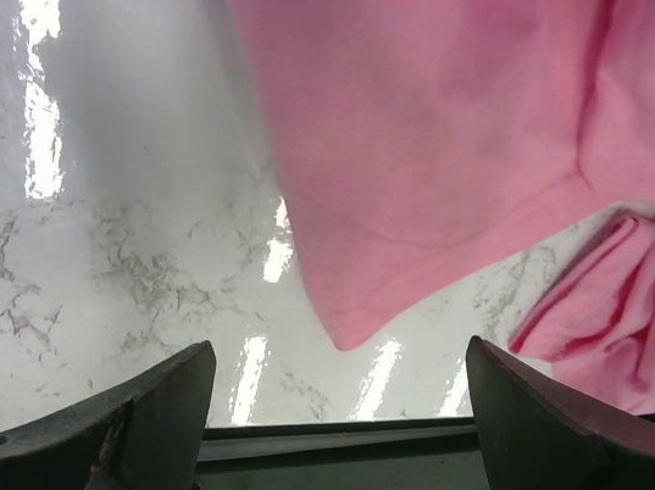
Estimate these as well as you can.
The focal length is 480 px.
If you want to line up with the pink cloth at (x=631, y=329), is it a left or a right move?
right

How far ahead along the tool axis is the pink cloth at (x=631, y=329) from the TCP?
62 millimeters

